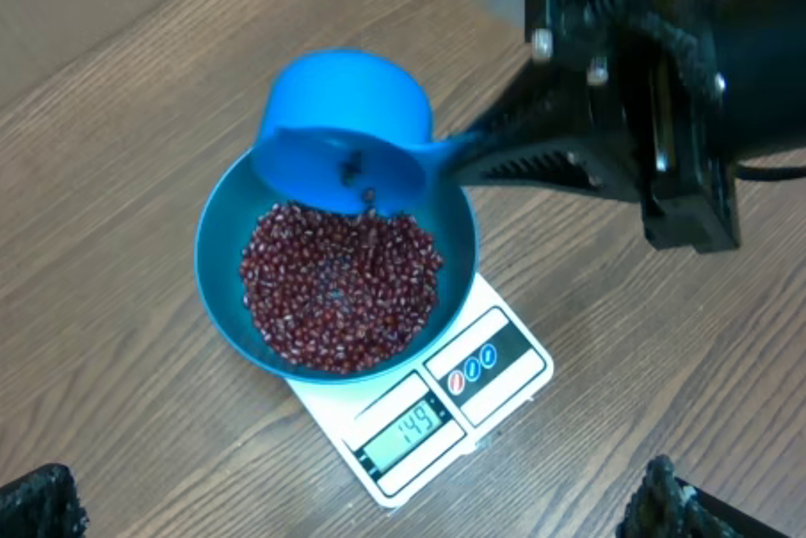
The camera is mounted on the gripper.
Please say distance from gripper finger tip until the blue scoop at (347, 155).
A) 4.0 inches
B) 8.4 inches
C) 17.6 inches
B
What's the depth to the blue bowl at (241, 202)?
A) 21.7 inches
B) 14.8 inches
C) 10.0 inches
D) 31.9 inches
B
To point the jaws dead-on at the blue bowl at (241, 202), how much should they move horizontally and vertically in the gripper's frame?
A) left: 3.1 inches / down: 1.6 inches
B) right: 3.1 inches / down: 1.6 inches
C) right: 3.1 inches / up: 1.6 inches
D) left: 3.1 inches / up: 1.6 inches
A
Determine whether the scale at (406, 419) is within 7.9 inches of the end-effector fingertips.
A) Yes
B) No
B
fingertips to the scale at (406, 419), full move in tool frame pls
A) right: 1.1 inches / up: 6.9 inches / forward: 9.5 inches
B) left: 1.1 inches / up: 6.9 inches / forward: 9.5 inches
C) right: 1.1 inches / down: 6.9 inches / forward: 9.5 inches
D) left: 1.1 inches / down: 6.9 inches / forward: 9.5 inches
C
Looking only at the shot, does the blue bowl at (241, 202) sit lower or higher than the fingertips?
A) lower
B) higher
B
